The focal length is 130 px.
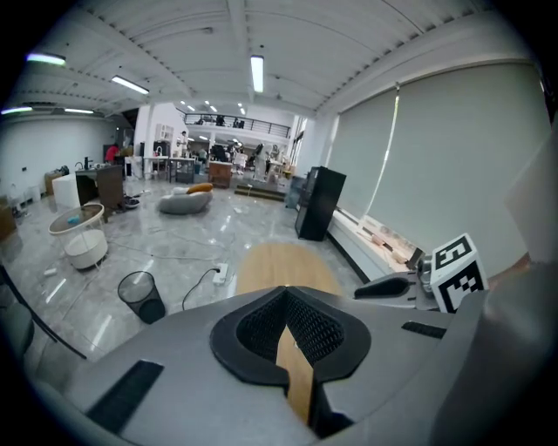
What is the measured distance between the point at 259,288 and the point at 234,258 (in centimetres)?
84.9

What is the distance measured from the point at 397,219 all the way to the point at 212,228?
223.8 centimetres

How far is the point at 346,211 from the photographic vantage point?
83.00 inches

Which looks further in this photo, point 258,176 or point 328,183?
point 258,176

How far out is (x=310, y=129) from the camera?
12.614ft

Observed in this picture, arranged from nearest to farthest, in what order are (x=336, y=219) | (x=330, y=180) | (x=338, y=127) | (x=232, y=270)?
(x=232, y=270) < (x=330, y=180) < (x=336, y=219) < (x=338, y=127)

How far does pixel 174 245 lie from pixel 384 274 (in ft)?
6.990

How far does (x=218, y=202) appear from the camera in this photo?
8.519ft

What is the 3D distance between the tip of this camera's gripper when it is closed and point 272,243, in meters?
0.753

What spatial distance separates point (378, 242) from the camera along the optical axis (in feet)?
4.456

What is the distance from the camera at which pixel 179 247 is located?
1.145 metres

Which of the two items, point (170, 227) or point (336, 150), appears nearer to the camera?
point (170, 227)

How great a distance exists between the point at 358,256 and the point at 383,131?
1.745 m

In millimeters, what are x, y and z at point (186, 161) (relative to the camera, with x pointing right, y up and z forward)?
(-2952, 1828, 3250)

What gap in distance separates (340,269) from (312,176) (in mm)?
1273

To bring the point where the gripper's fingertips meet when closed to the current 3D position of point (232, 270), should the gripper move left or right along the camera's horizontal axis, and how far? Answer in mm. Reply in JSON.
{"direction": "left", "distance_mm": 468}

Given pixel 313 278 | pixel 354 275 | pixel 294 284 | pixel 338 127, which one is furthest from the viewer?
pixel 338 127

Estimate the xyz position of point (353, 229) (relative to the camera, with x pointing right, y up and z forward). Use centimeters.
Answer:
(95.1, -10.5, 168.3)

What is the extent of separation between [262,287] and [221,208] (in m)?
2.183

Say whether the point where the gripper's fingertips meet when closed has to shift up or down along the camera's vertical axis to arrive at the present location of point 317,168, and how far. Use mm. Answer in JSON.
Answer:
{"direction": "up", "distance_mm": 749}

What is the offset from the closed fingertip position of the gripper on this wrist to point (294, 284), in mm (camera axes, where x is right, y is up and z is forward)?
(39, -231, 456)

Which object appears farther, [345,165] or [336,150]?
[336,150]

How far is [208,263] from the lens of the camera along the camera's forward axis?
3.592 feet

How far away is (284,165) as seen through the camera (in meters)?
4.629

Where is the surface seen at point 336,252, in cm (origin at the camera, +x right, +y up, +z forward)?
(75.1, -43.8, 180.6)

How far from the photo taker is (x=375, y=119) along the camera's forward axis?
1470 millimetres

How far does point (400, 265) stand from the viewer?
1.008 m
